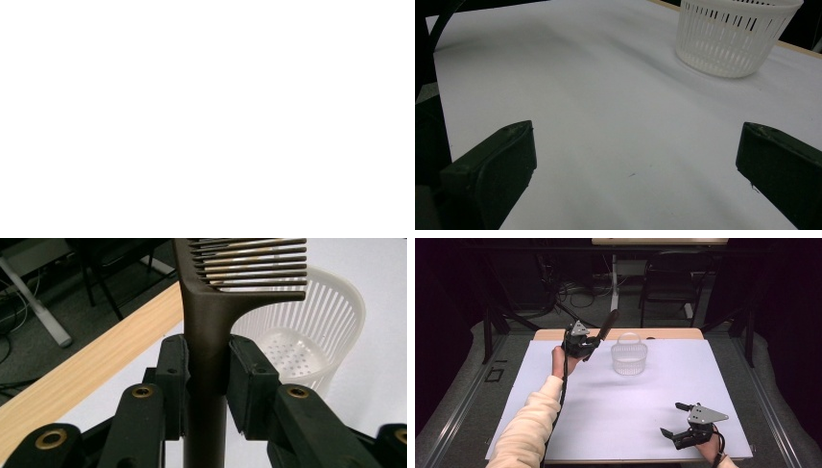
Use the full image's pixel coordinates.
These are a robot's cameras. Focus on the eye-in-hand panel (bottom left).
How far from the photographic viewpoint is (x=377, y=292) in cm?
35.3

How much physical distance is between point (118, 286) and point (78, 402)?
1.352m

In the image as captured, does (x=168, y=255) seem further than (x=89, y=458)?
Yes

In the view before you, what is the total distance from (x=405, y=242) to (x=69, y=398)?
572mm

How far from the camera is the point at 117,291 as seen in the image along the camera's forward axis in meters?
1.467

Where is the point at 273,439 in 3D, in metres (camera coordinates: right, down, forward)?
(0.022, 0.027, 0.077)

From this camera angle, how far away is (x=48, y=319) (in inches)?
52.11

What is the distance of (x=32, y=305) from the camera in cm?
132.6

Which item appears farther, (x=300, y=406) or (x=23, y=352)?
(x=23, y=352)

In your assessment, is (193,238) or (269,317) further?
(269,317)

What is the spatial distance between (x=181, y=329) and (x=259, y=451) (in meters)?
0.185

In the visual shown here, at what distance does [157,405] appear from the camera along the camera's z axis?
67mm

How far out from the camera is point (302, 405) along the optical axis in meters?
0.069

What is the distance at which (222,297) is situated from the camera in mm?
93

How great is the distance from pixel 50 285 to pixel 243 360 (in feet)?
6.294

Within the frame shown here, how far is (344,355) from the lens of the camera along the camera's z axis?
0.180 meters

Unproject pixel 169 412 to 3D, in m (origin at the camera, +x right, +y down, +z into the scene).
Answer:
(-0.011, 0.019, 0.079)
